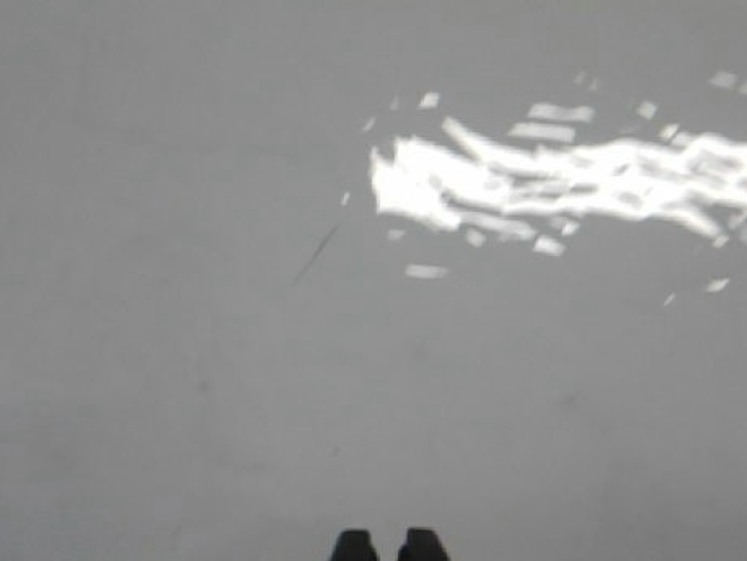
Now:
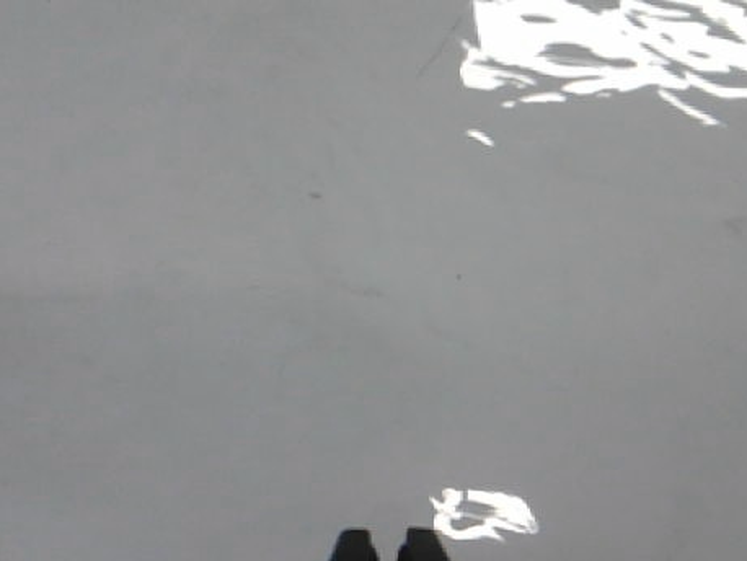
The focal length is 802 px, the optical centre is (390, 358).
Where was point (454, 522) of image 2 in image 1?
out of view
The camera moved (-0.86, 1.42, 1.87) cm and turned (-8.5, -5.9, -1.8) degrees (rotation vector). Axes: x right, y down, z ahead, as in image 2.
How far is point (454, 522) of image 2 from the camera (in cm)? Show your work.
Same point in image 1: out of view, so can't triangulate
Depth ≈ 15.2 cm
